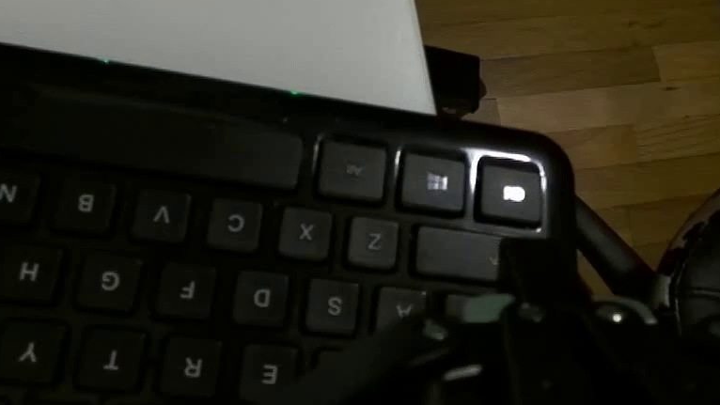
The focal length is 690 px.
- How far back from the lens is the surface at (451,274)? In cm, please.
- 19.6cm
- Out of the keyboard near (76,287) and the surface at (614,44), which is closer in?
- The keyboard near (76,287)
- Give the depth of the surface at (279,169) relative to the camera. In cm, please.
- 19.6cm
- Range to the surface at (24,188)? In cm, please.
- 18.4cm
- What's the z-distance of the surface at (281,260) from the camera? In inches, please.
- 7.5in
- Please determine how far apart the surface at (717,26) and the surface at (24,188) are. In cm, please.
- 120.5cm
